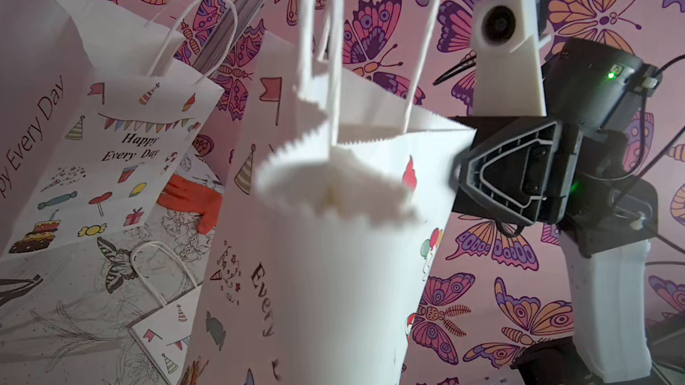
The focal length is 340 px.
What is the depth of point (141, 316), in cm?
47.8
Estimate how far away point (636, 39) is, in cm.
53.9
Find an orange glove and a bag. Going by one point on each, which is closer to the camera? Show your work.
Orange glove: at (183, 195), depth ≈ 67.4 cm
Bag: at (77, 110), depth ≈ 30.2 cm
Comparison: 30.2 < 67.4
Closer to the camera: bag
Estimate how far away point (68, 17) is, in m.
0.291
